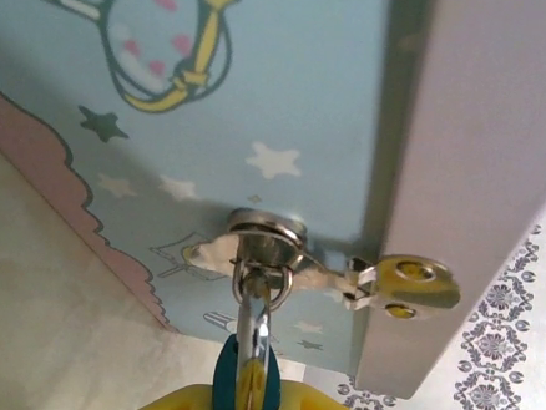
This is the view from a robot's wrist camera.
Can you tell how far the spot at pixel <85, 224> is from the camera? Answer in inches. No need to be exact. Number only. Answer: 4
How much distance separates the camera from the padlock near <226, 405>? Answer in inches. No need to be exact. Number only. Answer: 3
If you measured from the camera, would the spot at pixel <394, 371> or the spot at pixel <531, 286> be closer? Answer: spot at pixel <394, 371>
